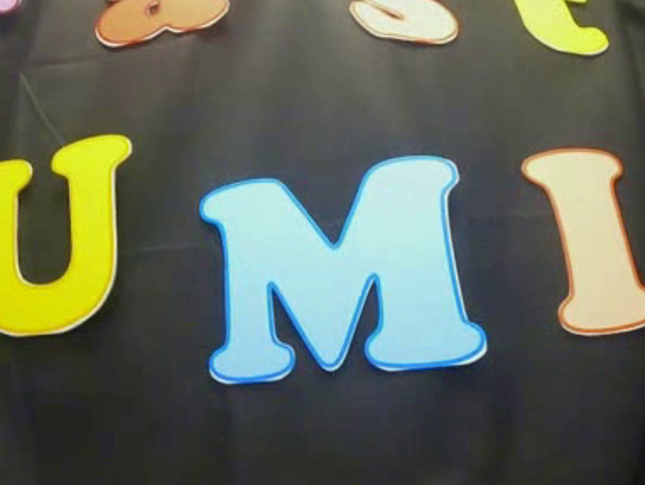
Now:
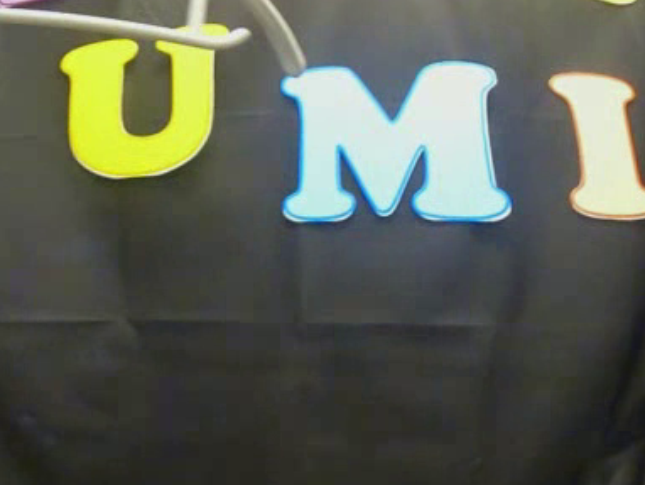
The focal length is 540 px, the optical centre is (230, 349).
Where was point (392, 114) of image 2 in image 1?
[333, 235]
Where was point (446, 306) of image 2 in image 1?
[416, 468]
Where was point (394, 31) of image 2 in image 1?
[331, 122]
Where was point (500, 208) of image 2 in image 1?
[473, 347]
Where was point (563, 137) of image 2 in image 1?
[544, 238]
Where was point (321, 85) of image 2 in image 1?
[246, 204]
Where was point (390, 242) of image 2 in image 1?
[340, 402]
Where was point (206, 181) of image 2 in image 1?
[120, 337]
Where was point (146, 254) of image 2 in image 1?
[53, 426]
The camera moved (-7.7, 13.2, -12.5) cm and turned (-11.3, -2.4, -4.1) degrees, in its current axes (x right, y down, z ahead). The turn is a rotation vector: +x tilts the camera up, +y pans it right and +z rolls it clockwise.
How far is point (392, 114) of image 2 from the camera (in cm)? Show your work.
Match in image 1: (333, 235)
Lens distortion: too large to triangulate
Depth ≈ 73.3 cm
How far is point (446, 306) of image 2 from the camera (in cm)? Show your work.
Match in image 1: (416, 468)
Lens distortion: too large to triangulate
Depth ≈ 76.1 cm
